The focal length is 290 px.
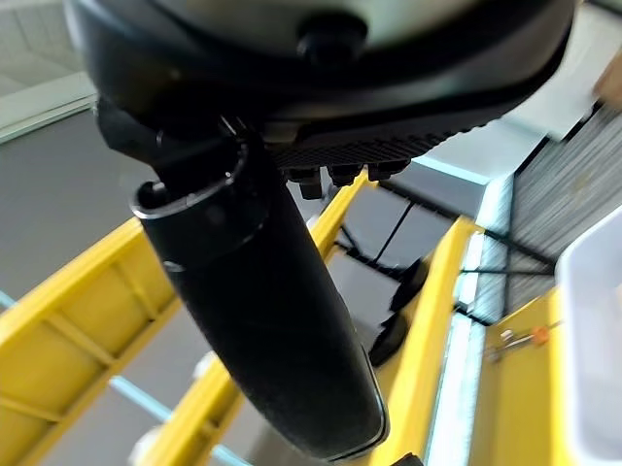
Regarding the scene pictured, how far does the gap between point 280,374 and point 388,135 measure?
5.9cm

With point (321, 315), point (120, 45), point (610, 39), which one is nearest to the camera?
point (120, 45)

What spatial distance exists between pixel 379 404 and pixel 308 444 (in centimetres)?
2.4

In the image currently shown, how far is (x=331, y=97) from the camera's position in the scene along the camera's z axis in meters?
0.05

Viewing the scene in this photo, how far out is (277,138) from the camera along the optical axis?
6.0 centimetres

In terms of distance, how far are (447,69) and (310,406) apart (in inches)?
3.02

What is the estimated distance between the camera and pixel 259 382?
68mm

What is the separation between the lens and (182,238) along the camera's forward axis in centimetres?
5.4

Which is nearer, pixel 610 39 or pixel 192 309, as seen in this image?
pixel 192 309

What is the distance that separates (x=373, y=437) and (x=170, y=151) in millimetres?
91

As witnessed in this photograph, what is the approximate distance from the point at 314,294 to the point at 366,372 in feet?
0.10

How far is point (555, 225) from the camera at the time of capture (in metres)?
1.38

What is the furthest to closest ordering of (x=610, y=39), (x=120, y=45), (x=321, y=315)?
(x=610, y=39) → (x=321, y=315) → (x=120, y=45)

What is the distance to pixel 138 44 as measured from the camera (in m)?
0.04

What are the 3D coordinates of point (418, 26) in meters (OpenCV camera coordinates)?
(0.016, -0.031, 0.043)

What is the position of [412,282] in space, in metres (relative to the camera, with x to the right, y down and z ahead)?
(0.324, 0.139, 0.941)

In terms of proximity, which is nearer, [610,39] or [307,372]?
[307,372]

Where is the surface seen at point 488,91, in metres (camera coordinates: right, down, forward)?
(0.032, -0.027, 0.054)

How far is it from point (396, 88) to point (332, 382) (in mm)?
64

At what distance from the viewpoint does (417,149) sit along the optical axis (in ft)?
0.25

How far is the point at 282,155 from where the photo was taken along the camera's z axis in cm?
6.9

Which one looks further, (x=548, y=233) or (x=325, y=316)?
(x=548, y=233)

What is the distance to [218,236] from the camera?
54 mm
